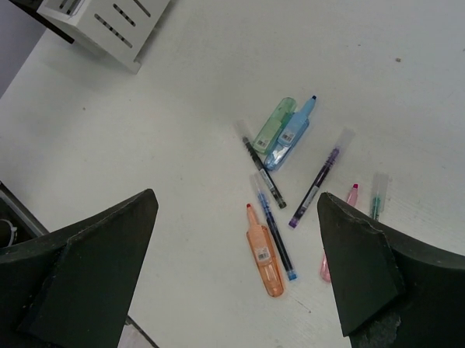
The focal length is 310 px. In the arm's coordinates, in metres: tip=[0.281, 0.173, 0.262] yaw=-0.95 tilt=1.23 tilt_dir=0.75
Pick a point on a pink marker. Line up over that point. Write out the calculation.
Pink marker: at (353, 194)
Where the gripper would land: (311, 241)
Error right in the image ≈ 0.053 m
Error up in the image ≈ 0.052 m
Image right, in the arm's axes = (cos(yaw), sin(yaw)) = (cos(-0.95), sin(-0.95)) = (0.582, -0.813)
Image up, in the arm's axes = (-sin(yaw), cos(yaw)) = (0.813, 0.582)
Move = error right · image right + error up · image up = 0.053 · (0.582, -0.813) + 0.052 · (0.813, 0.582) = (0.073, -0.013) m
Goal = tip + move = (0.281, 0.173) + (0.073, -0.013) = (0.354, 0.160) m
Length of the move = √(0.073² + (-0.013)²) = 0.074 m
Lined up before moving (within 0.02 m)? 0.074 ≥ 0.02, so no
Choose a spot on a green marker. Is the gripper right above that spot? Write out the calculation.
Green marker: at (281, 116)
Where the gripper would land: (311, 241)
Error right in the image ≈ -0.030 m
Error up in the image ≈ 0.163 m
Image right, in the arm's axes = (cos(yaw), sin(yaw)) = (cos(-0.95), sin(-0.95)) = (0.582, -0.813)
Image up, in the arm's axes = (-sin(yaw), cos(yaw)) = (0.813, 0.582)
Move = error right · image right + error up · image up = -0.030 · (0.582, -0.813) + 0.163 · (0.813, 0.582) = (0.115, 0.119) m
Goal = tip + move = (0.281, 0.173) + (0.115, 0.119) = (0.396, 0.292) m
Length of the move = √(0.115² + 0.119²) = 0.165 m
Lined up (within 0.02 m)? 0.165 ≥ 0.02, so no
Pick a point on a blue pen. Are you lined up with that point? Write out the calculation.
Blue pen: at (298, 124)
Where the gripper would land: (311, 241)
Error right in the image ≈ -0.007 m
Error up in the image ≈ 0.148 m
Image right, in the arm's axes = (cos(yaw), sin(yaw)) = (cos(-0.95), sin(-0.95)) = (0.582, -0.813)
Image up, in the arm's axes = (-sin(yaw), cos(yaw)) = (0.813, 0.582)
Move = error right · image right + error up · image up = -0.007 · (0.582, -0.813) + 0.148 · (0.813, 0.582) = (0.116, 0.092) m
Goal = tip + move = (0.281, 0.173) + (0.116, 0.092) = (0.397, 0.265) m
Length of the move = √(0.116² + 0.092²) = 0.148 m
Lined up (within 0.02 m)? 0.148 ≥ 0.02, so no
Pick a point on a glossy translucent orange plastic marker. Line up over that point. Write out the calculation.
Glossy translucent orange plastic marker: at (258, 235)
Where the gripper would land: (311, 241)
Error right in the image ≈ -0.064 m
Error up in the image ≈ 0.007 m
Image right, in the arm's axes = (cos(yaw), sin(yaw)) = (cos(-0.95), sin(-0.95)) = (0.582, -0.813)
Image up, in the arm's axes = (-sin(yaw), cos(yaw)) = (0.813, 0.582)
Move = error right · image right + error up · image up = -0.064 · (0.582, -0.813) + 0.007 · (0.813, 0.582) = (-0.032, 0.056) m
Goal = tip + move = (0.281, 0.173) + (-0.032, 0.056) = (0.249, 0.229) m
Length of the move = √((-0.032)² + 0.056²) = 0.064 m
Lined up before moving (within 0.02 m)? 0.064 ≥ 0.02, so no
